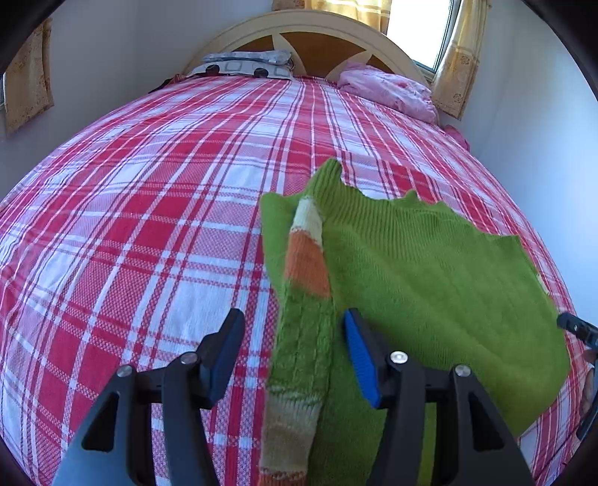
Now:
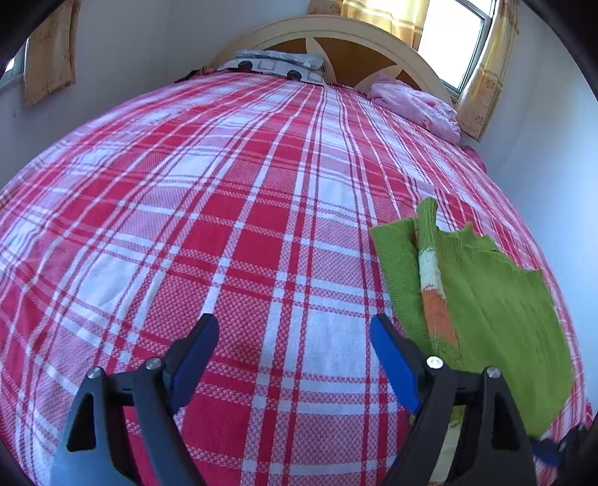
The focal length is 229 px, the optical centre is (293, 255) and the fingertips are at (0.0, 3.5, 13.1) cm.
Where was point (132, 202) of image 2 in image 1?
[80, 210]
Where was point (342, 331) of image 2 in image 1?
[207, 300]
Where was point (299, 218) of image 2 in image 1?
[198, 204]
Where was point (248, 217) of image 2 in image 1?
[154, 209]
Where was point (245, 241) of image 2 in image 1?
[146, 229]
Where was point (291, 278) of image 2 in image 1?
[173, 255]
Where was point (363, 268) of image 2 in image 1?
[247, 242]
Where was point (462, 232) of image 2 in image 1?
[401, 199]
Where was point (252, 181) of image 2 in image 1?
[168, 179]
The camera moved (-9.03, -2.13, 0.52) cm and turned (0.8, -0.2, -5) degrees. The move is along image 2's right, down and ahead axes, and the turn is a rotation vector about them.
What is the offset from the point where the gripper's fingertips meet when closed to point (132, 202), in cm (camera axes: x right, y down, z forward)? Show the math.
Same point in image 1: (80, 210)
Lens distortion: too large to triangulate
Depth ≈ 16.8 cm
Right of the camera ≈ -14.7 cm
Down from the camera ≈ -4.9 cm
From the fingertips = (right, down, depth) - fingertips = (-14.7, -4.9, 16.8) - (0.0, 3.5, 13.1) = (-14.7, -8.4, 3.7) cm
Would the fingertips close on that exact spot? no
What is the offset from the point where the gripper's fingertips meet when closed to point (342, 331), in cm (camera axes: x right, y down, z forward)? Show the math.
Same point in image 1: (207, 300)
Lens distortion: small
Corrected for the turn = (207, 300) rotated by (-0.8, 0.2, 5) degrees = (204, 296)
Parallax in x = 204 - 342 = -138 px
Pixels from centre = 204 - 293 = -89 px
Depth = (focal length · move right - pixels from centre · move ahead) / parallax = (229 · (-9.03) - (-89) · 0.52) / (-138) = (-2067.87 - (-46.28)) / (-138) = -2021.59 / (-138) = 14.6 cm
Right of the camera ≈ 3.4 cm
Down from the camera ≈ 5.1 cm
From the fingertips = (right, down, depth) - fingertips = (3.4, 5.1, 14.6) - (0.0, 3.5, 13.1) = (3.4, 1.6, 1.5) cm
Would the fingertips close on that exact spot? no
